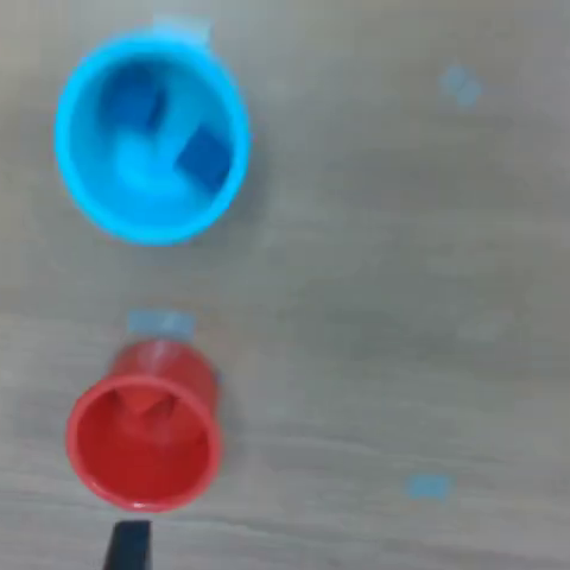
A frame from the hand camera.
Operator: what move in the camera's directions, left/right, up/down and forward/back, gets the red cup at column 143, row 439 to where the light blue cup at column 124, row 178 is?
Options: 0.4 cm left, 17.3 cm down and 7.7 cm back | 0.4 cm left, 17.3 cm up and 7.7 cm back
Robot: 0.4 cm left, 17.3 cm up and 7.7 cm back
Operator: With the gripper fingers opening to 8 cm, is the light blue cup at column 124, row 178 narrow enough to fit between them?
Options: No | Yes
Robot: No
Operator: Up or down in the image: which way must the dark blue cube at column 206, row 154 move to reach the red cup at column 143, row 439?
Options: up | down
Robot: down
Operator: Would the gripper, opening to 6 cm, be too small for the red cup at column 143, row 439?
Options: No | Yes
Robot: Yes
